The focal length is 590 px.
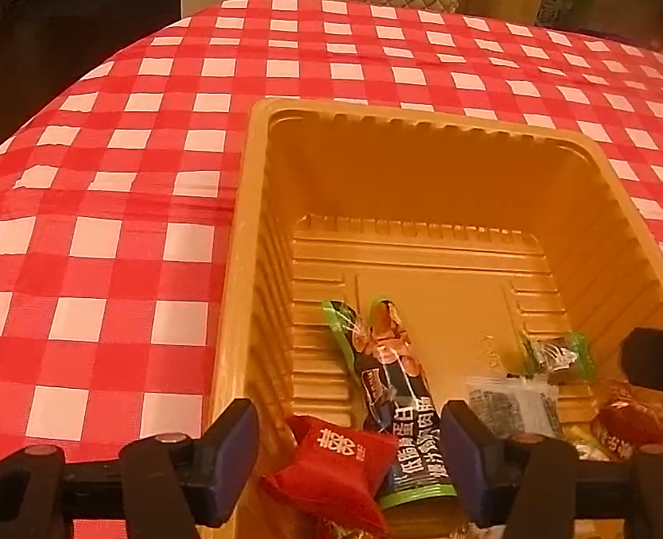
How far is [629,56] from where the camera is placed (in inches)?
25.50

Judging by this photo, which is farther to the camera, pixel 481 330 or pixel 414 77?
pixel 414 77

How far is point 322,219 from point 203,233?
73 mm

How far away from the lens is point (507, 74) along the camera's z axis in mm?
539

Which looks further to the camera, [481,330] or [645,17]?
[645,17]

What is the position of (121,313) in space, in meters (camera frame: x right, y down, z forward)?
(-0.110, 0.023, 0.297)

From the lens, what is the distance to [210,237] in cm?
34.0

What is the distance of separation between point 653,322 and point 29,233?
0.349 m

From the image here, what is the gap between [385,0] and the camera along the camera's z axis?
3.830 feet

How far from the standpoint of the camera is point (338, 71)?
50.4cm

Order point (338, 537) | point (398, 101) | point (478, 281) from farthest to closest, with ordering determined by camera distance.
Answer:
point (398, 101) → point (478, 281) → point (338, 537)

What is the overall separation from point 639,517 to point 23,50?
256.7 centimetres

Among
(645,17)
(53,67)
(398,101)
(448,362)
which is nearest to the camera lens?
(448,362)

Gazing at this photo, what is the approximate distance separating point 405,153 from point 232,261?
14.7 centimetres

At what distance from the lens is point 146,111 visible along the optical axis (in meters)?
0.433

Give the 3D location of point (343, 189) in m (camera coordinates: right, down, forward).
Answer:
(0.007, -0.048, 0.354)

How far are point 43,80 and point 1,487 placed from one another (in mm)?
2208

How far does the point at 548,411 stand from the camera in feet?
0.832

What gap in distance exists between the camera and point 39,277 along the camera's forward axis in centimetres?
30.5

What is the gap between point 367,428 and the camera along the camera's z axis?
25.8 centimetres

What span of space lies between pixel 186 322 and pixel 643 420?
23.0 centimetres

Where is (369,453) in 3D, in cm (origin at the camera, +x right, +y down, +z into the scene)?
(1.4, 7.2, 22.3)

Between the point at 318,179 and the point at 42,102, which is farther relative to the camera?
the point at 42,102
